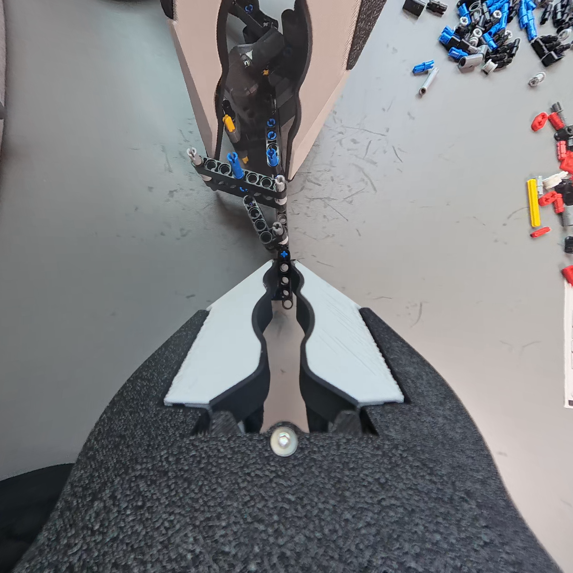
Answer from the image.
What's the z-distance of point (363, 266) from the camera? [centimetres]
It's roughly 17.9 cm from the lens.
Is the camera closer to point (125, 82) than to the yellow axle near (532, 203)?
Yes
I want to know how far point (305, 297) is from the camera. [centimetres]
Close to 10.3 cm.
When you look at this picture and think about how far things are from the camera, which would you say is nearer, the sticker sheet near (569, 341) or point (204, 130)?
Point (204, 130) is closer to the camera.
distance camera point (439, 376)
[centimetres]
About 7.0 cm from the camera.
I'd like the distance from the camera to the assembly near (248, 180). [centimetres]
13.5 cm or so.
I want to know how far point (454, 217) is from the camera. [centimetres]
About 19.2 cm.
